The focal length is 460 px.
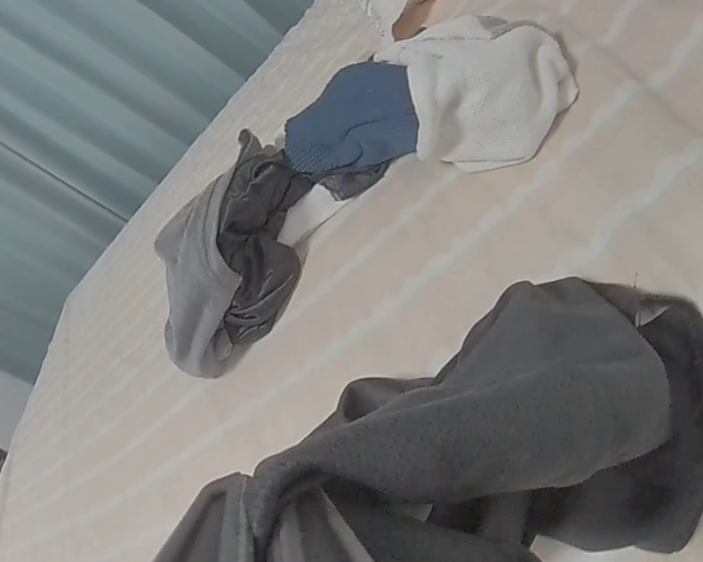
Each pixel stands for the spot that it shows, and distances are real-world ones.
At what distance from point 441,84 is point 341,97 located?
135mm

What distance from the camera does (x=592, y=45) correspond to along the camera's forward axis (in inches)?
13.87

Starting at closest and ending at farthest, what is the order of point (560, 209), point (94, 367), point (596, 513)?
point (596, 513) → point (560, 209) → point (94, 367)

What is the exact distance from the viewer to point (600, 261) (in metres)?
0.279

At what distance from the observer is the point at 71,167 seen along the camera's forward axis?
1.559 m

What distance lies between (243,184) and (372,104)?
18.0 centimetres

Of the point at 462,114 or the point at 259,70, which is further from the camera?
the point at 259,70

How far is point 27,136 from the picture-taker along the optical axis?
1.427 metres

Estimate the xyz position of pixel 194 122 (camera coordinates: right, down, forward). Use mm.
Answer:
(-557, -574, 1550)

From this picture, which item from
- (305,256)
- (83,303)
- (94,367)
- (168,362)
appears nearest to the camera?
(305,256)

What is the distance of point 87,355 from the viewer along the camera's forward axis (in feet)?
3.257

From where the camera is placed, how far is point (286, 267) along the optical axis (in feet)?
1.673

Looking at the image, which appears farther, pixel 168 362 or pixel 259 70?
pixel 259 70

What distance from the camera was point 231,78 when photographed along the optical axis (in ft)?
4.821

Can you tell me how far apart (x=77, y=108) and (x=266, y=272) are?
1.405 metres

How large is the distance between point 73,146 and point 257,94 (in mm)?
968

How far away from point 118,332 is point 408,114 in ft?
2.587

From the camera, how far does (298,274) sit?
518 millimetres

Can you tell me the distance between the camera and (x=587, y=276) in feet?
0.923

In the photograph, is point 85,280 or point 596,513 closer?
point 596,513

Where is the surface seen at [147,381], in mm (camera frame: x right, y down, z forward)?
(-308, 162, 665)

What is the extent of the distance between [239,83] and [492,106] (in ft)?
4.480

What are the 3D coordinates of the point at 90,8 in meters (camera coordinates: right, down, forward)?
(-0.821, -0.891, 1.193)
